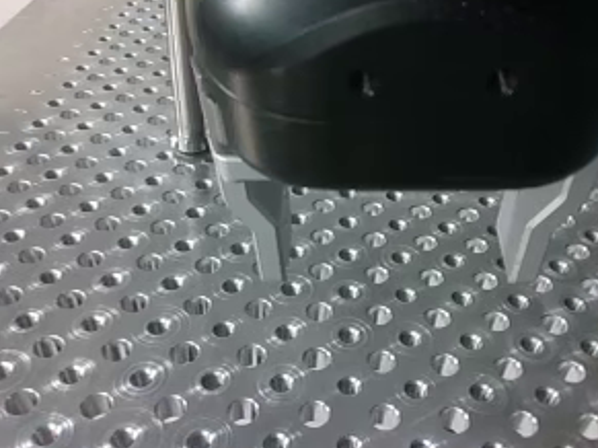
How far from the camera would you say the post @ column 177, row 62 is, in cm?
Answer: 26 centimeters.
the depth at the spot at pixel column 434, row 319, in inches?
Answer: 8 inches.
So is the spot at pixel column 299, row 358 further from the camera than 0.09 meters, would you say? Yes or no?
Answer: Yes.
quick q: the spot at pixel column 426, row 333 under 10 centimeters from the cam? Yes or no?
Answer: No.
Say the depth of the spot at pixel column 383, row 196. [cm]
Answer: 26 centimeters.
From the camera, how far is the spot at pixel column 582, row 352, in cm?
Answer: 20 centimeters.
